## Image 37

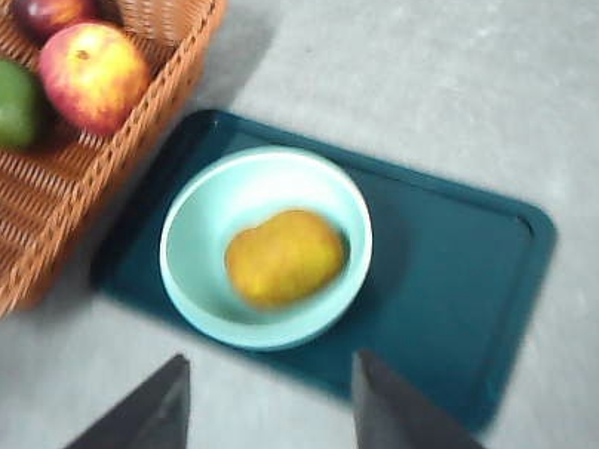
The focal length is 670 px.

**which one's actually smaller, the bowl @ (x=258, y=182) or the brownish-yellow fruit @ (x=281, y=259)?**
the brownish-yellow fruit

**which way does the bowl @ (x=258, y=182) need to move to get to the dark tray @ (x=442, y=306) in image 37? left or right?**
right

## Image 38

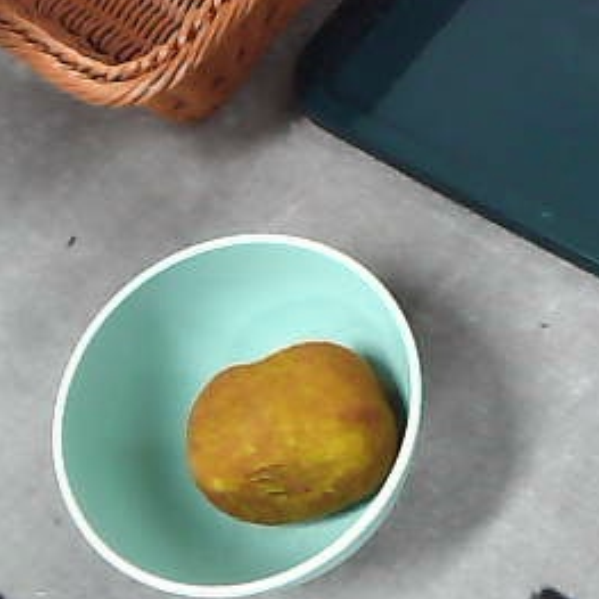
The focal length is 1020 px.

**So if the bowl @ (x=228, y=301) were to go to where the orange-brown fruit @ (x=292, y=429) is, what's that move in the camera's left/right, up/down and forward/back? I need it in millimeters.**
right by 22 millimeters; down by 43 millimeters; back by 47 millimeters

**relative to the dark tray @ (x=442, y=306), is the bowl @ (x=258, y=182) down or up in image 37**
up

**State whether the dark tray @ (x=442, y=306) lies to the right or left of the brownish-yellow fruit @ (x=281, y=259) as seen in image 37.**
right

